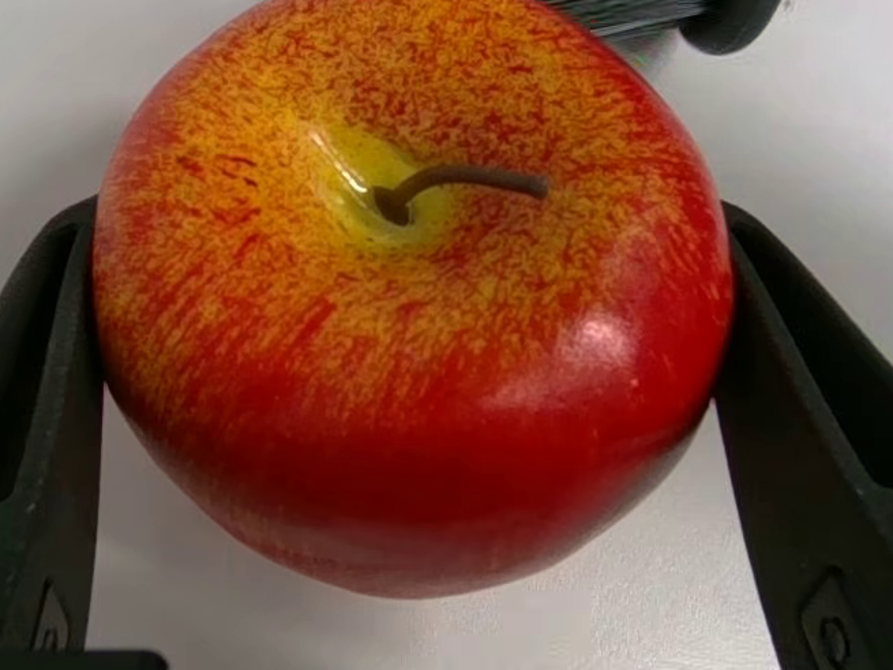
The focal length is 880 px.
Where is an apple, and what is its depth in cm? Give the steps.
Pixel: (411, 243)
Endpoints: (201, 47), (617, 515)
Span in pixels = √((617 − 201)² + (515 − 47)²) = 626 px
Actual span ≈ 6.9 cm
Distance from the camera = focal length × actual span ÷ span in pixels = 880 × 6.9 ÷ 626 = 9.7 cm
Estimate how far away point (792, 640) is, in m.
0.087
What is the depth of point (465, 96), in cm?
9.8
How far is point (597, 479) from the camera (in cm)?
8.6
